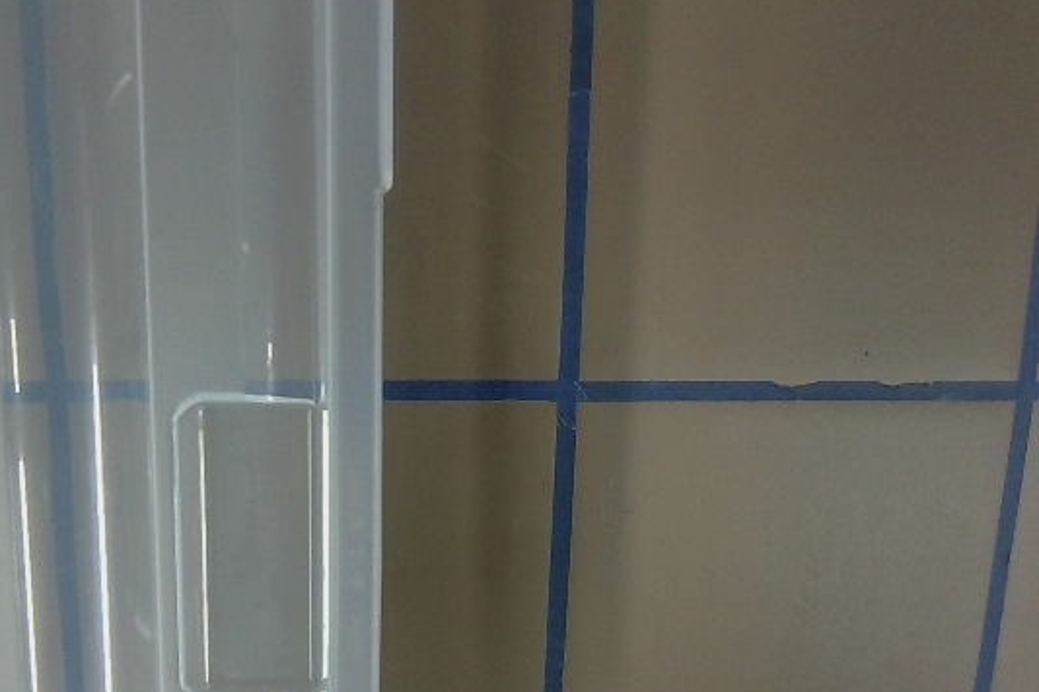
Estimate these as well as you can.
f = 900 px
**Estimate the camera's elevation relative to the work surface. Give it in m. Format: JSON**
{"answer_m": 0.420}

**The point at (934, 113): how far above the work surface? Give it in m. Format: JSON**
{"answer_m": 0.000}

